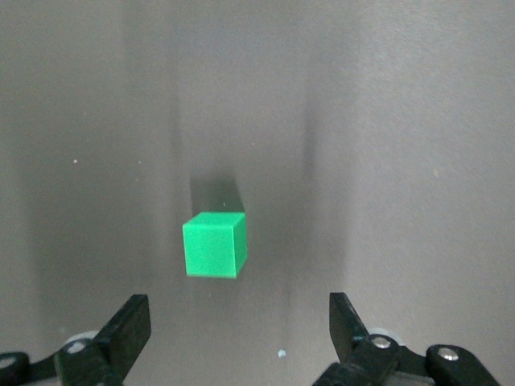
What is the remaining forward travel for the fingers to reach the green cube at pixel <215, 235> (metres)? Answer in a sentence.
Ignoring sideways offset, the green cube at pixel <215, 235> is ahead of the fingertips along the approach axis by 0.042 m.
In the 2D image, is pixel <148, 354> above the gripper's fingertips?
No.
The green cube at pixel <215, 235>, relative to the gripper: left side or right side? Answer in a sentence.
With the gripper as reference, the green cube at pixel <215, 235> sits to the left.
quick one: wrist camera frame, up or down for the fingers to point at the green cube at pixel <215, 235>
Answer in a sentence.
In the wrist camera image, pointing straight at the green cube at pixel <215, 235> requires the gripper to move up.
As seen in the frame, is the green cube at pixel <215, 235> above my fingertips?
Yes.
